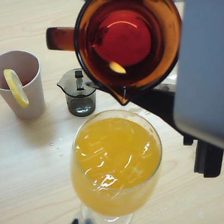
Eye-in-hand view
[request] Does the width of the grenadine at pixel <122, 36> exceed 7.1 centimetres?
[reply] No
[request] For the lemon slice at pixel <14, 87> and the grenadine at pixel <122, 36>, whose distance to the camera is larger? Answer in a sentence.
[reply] The lemon slice is more distant.
